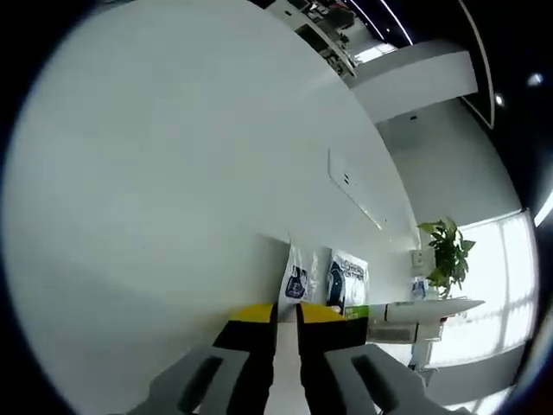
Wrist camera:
The distance between the lens and point <281, 120> is 0.179 m.
The actual distance between point <162, 219> and point <281, 120> is close to 0.157 m.
Of point <177, 257> and point <331, 244>, the camera is farther from point <331, 244>.
The distance from point <167, 345> to point <412, 123> is 3.509 m.
The camera is separated from point <167, 345> by 0.066 m.
For point <412, 123> versus point <170, 239>, the deeper object is point <412, 123>.
Along the camera's viewing axis, point <162, 219> is 0.084 m out.
